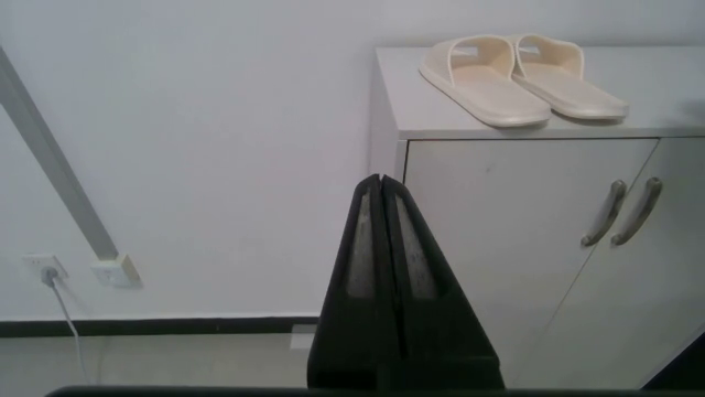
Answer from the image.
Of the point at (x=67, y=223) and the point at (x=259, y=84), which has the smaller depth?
the point at (x=259, y=84)
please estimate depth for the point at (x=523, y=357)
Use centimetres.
about 67.6 centimetres
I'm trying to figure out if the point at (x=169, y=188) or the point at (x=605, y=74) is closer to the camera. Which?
the point at (x=605, y=74)
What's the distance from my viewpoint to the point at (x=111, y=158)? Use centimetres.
about 70.6 centimetres
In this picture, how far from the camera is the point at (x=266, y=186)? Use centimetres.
about 76.2 centimetres
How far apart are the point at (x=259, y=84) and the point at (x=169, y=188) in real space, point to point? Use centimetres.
about 30.7 centimetres
